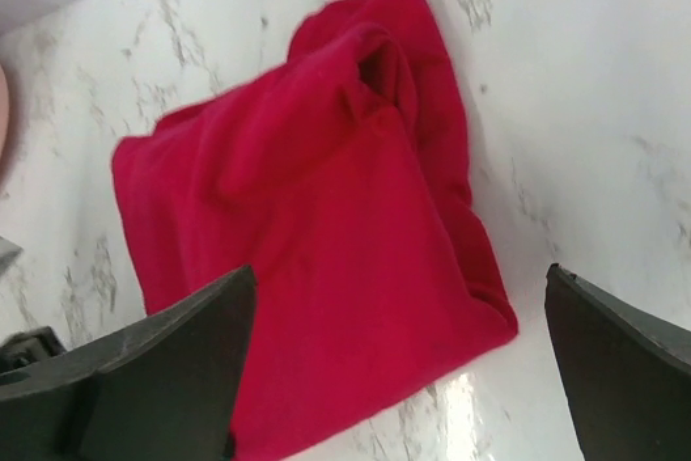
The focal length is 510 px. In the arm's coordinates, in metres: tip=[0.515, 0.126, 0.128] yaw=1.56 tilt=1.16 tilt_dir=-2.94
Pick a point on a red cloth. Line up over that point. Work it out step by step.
Red cloth: pixel (319, 176)
Spot straight below the gripper: (486, 300)
Offset right in the picture: about -0.082 m
Offset up in the picture: about 0.065 m
Picture right, in the arm's axes = (cos(yaw), sin(yaw)) = (cos(1.56), sin(1.56)) = (0.011, 1.000)
Picture up, in the arm's axes = (-sin(yaw), cos(yaw)) = (-1.000, 0.011)
Move = offset right * picture right + offset up * picture up = -0.082 * (0.011, 1.000) + 0.065 * (-1.000, 0.011) = (-0.066, -0.081) m
New position = tip + move = (0.515, 0.126) + (-0.066, -0.081) = (0.449, 0.045) m
Length of the move = sqrt((-0.066)^2 + (-0.081)^2) = 0.104 m
Lined up before the move (within 0.02 m)? 0.104 >= 0.02, so no
